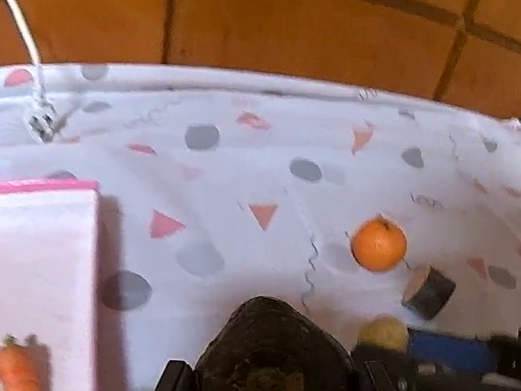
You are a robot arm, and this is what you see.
In this image, is the orange located at (378, 245) narrower than 0.02 m? True or false?
false
Quick one: the dark avocado-like fruit located at (274, 380) or the carrot, which is farther out from the camera? Tell me briefly.
Farther: the carrot
Find the distance between the orange located at (378, 245) and the camera. Report lengths in m. Tell me briefly.
Looks like 0.295 m.
